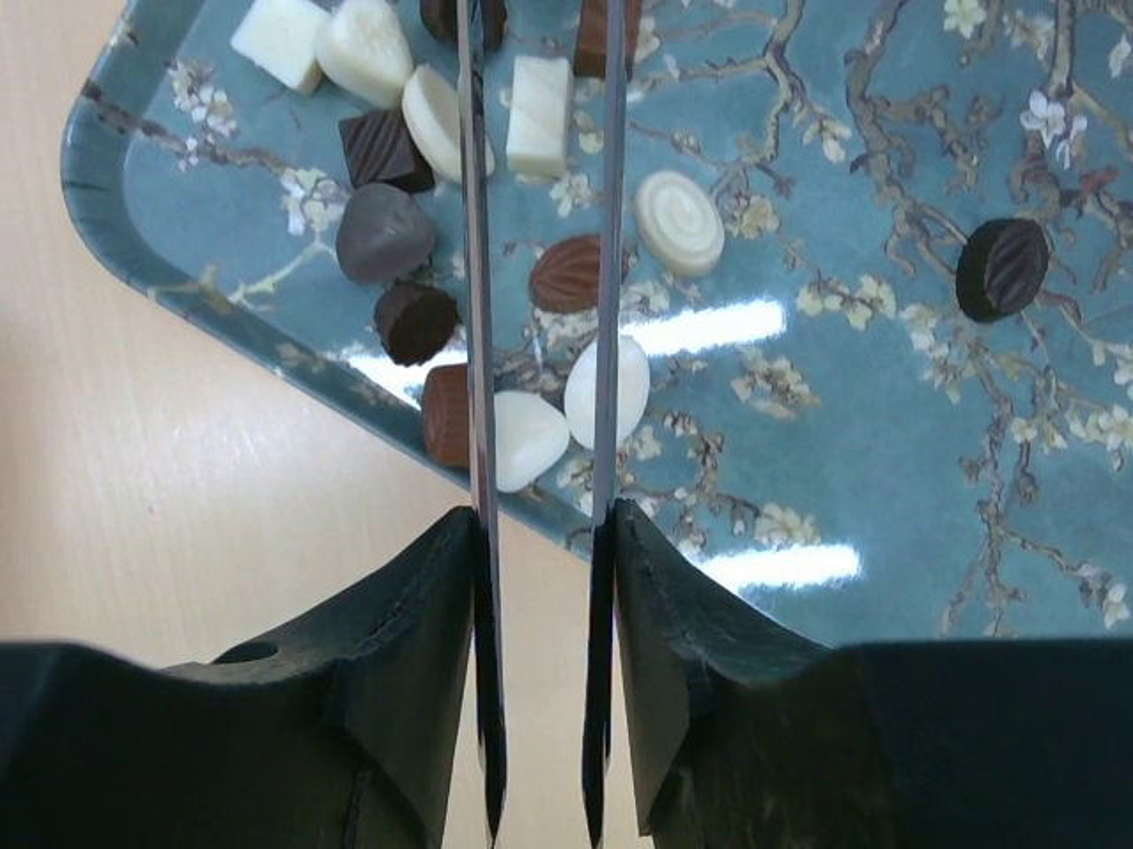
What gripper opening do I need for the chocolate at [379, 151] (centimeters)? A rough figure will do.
2 cm
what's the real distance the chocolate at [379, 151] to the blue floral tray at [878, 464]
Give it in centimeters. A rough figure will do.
20 cm
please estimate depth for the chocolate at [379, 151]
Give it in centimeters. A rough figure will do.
23 cm
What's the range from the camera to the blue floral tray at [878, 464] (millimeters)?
250 mm
